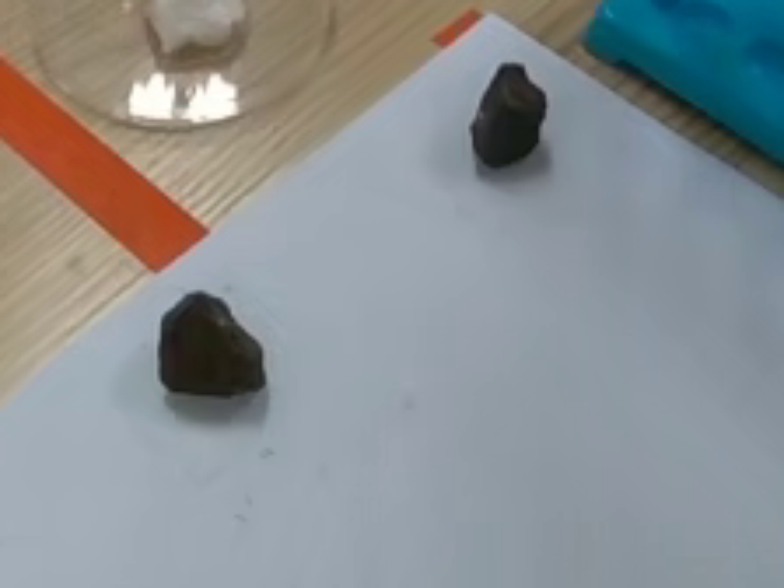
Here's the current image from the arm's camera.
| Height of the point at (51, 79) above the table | 0 centimetres |
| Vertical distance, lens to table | 31 centimetres |
